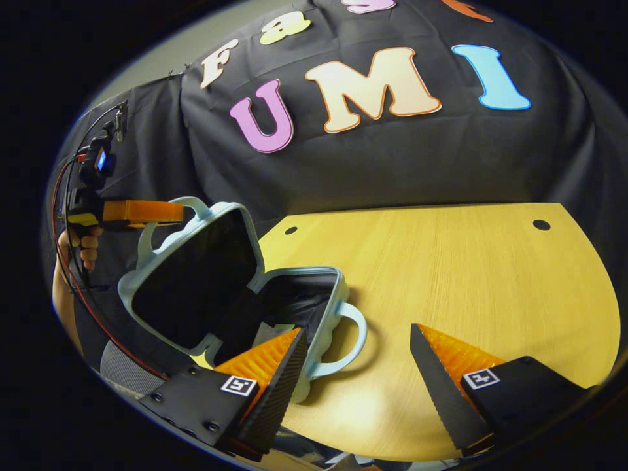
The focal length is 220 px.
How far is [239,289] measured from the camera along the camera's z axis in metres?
0.430

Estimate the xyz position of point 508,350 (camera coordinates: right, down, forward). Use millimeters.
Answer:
(296, 214, 170)

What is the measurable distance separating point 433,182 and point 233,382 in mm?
717

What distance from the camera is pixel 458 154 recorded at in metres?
0.479

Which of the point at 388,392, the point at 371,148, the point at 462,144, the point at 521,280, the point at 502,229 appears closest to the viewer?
the point at 388,392

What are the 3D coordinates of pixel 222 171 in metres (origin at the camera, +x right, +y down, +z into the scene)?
(-0.482, -0.362, 0.954)

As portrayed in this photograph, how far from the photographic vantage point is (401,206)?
2.311 feet

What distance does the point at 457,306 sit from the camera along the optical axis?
30.0 cm

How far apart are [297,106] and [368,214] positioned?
0.527 meters

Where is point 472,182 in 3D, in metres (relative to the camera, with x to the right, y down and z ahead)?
(0.493, -0.203, 0.507)

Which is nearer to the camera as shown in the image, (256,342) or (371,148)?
(256,342)

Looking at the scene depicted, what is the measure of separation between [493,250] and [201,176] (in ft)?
4.360

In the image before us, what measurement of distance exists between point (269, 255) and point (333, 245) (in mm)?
243

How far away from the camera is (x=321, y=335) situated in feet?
1.010

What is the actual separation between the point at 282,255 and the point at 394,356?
0.514 m

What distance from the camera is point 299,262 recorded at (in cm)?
62.6

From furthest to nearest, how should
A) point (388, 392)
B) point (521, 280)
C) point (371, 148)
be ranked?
point (371, 148)
point (521, 280)
point (388, 392)

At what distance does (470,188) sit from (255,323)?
76.0cm

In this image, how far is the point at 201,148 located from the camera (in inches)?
36.10

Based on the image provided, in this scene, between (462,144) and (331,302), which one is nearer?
(331,302)

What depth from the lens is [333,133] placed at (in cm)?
62.1

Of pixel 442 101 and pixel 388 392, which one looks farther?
pixel 442 101

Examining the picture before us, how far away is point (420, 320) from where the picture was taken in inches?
12.39
